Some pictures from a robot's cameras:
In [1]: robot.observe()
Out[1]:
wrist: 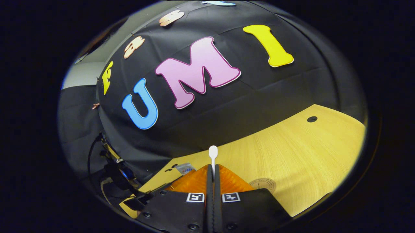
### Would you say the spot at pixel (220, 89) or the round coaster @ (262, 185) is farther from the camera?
The spot at pixel (220, 89)

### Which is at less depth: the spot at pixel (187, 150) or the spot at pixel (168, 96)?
The spot at pixel (168, 96)

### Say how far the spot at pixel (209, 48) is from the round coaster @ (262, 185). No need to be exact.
62 cm

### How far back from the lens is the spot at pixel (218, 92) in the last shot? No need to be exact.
45 cm

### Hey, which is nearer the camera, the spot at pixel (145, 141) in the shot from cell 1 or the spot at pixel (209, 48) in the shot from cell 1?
The spot at pixel (209, 48) in the shot from cell 1

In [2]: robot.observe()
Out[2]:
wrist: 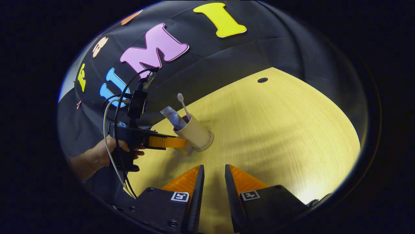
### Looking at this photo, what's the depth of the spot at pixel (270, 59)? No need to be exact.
41 cm

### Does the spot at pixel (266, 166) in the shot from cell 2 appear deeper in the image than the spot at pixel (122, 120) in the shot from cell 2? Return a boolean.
False

